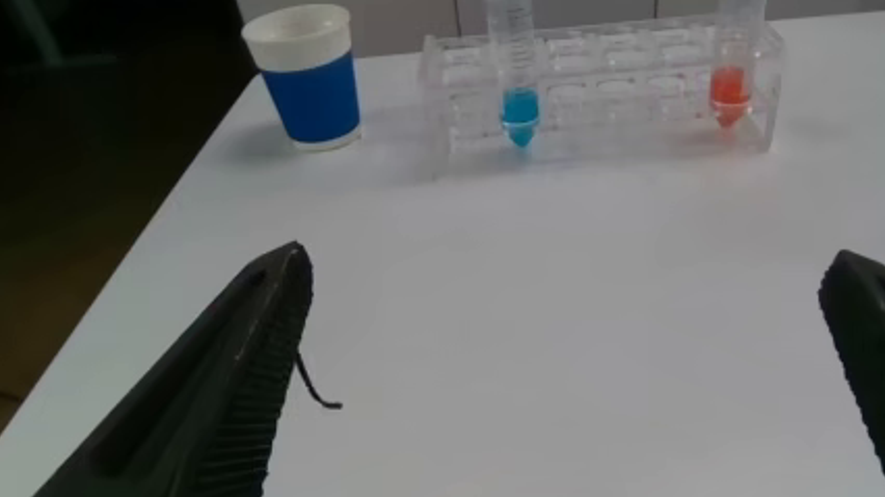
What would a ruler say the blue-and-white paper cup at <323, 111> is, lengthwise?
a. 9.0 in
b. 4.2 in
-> b. 4.2 in
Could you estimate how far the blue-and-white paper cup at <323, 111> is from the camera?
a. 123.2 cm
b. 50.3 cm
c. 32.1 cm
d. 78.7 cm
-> b. 50.3 cm
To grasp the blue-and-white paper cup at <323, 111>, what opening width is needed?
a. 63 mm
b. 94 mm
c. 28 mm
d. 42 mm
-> a. 63 mm
